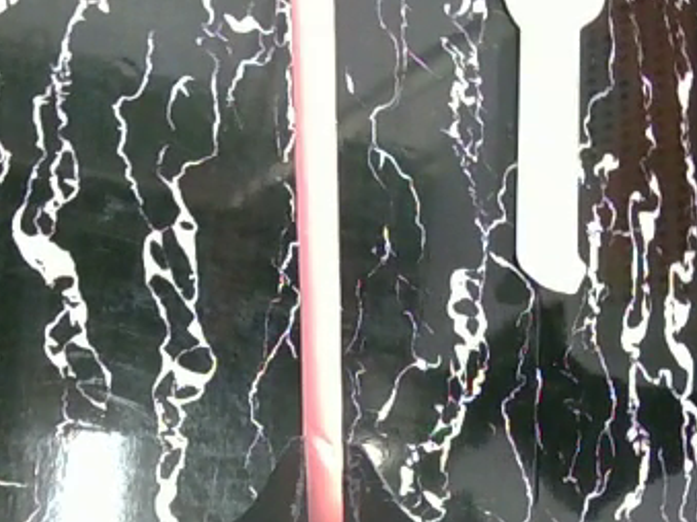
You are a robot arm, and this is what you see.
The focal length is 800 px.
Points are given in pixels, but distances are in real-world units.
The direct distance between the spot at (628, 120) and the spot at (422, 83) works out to 16 centimeters.
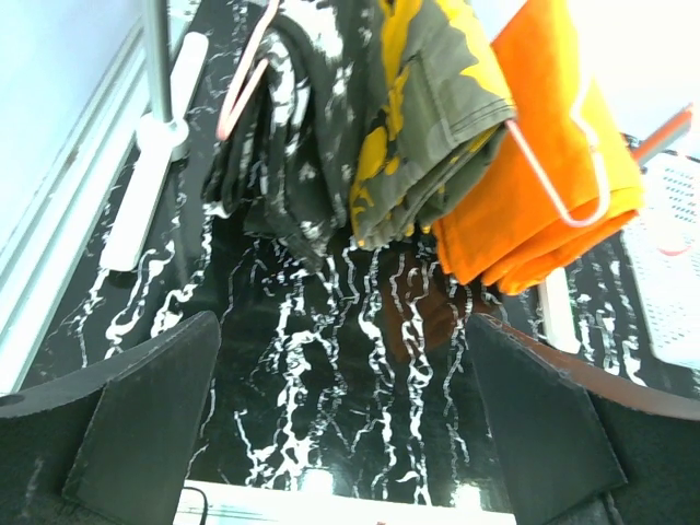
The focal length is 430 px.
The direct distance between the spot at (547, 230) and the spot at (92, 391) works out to 41 centimeters.
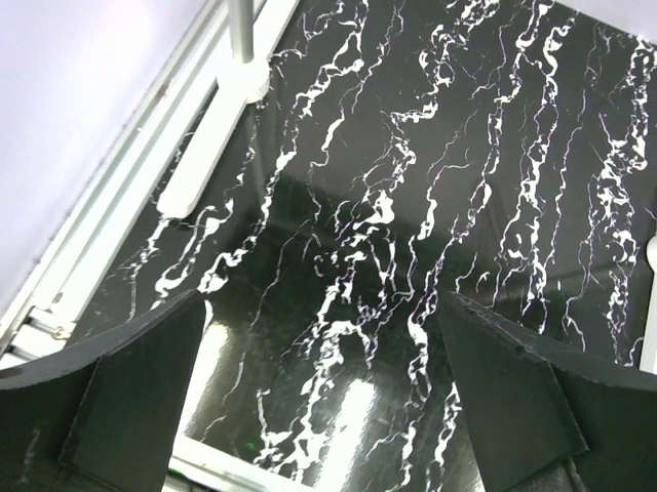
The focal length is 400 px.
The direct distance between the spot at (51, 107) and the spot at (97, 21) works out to 9 centimeters.
